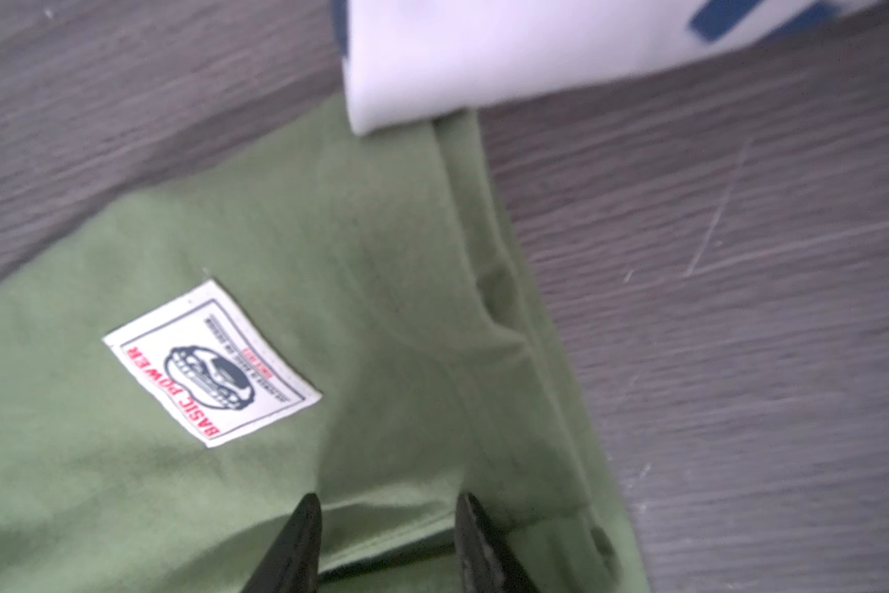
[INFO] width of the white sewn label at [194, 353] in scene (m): 0.038
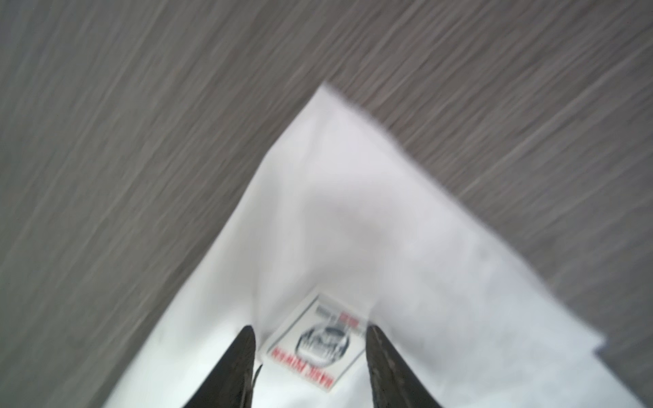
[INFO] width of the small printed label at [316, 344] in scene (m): 0.035
